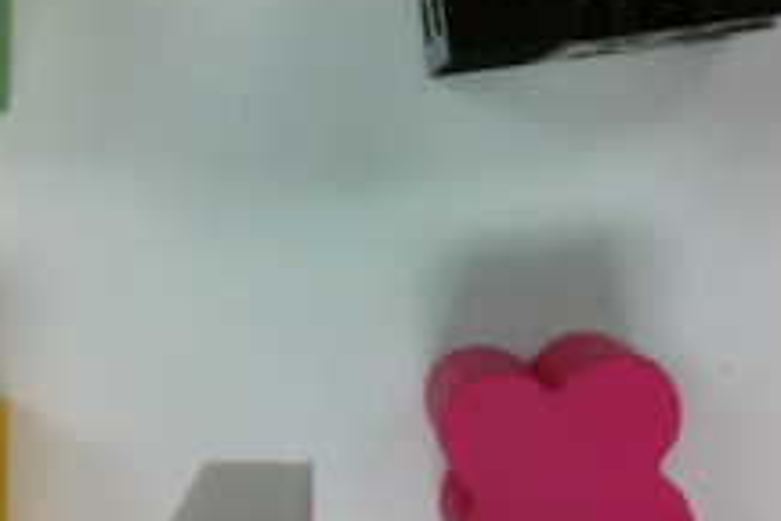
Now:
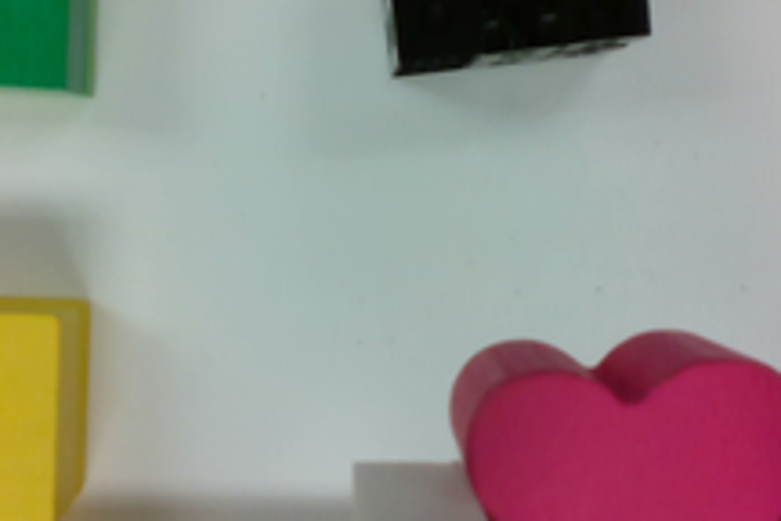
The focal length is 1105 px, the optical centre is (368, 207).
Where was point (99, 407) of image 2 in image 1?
out of view
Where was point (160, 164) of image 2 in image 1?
[104, 205]
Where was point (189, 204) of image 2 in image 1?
[146, 260]
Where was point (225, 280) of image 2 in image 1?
[199, 366]
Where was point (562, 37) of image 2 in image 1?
[695, 16]
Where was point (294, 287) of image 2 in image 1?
[296, 374]
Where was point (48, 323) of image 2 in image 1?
out of view
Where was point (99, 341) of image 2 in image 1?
[22, 456]
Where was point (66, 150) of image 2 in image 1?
out of view
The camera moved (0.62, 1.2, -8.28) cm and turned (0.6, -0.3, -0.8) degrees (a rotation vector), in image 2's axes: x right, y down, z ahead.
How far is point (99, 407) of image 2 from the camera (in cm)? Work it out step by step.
Match in image 1: out of view, so can't triangulate
Depth ≈ 28.8 cm
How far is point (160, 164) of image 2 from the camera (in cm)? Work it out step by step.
Match in image 1: (104, 205)
Lens distortion: small
Corrected for the turn = (104, 205) rotated by (-0.6, 0.3, 0.8) degrees = (110, 213)
Disparity in x = 110 - 160 = -50 px
Pixels from centre = 110 - 368 = -258 px
Depth = (focal length * move right - pixels from centre * move ahead) / disparity = (1105 * 0.62 - (-258) * (-8.28)) / (-50) = (685.1 - 2136.24) / (-50) = -1451.14 / (-50) = 29.0 cm
